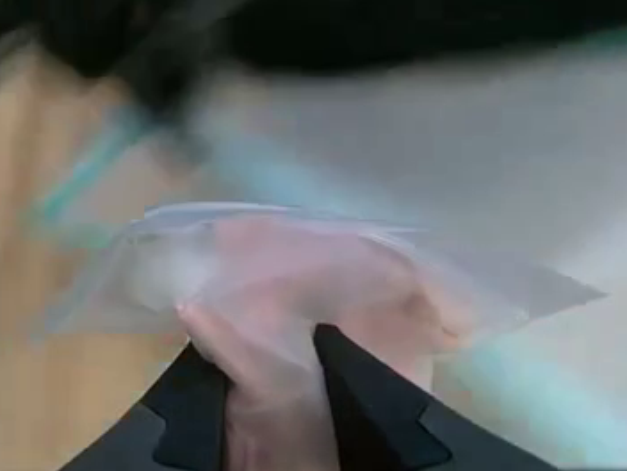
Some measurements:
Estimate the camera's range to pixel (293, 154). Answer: About 335 mm.
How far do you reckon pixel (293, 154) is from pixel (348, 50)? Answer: About 62 mm.
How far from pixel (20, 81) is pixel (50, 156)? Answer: About 88 mm.
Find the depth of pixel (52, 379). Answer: About 329 mm.
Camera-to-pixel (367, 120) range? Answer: About 329 mm.
